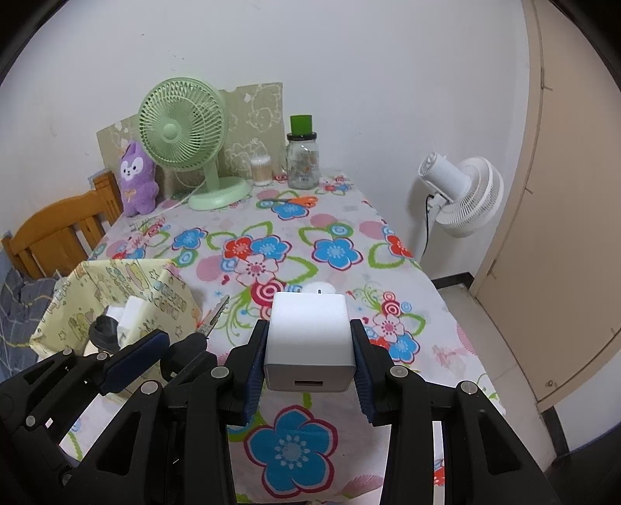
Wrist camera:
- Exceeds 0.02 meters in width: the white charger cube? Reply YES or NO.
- YES
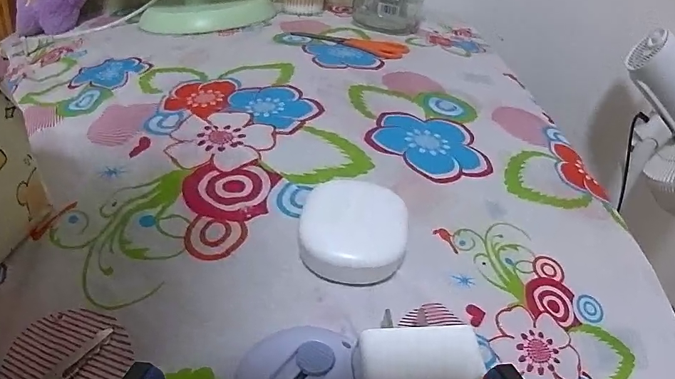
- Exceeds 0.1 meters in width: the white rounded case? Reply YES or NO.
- NO
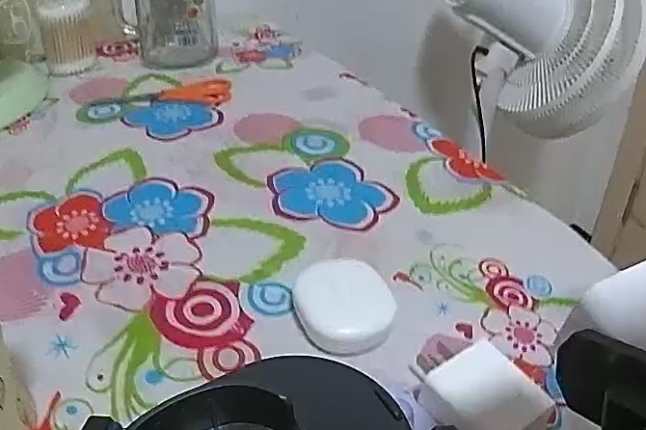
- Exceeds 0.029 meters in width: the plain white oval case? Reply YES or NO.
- YES
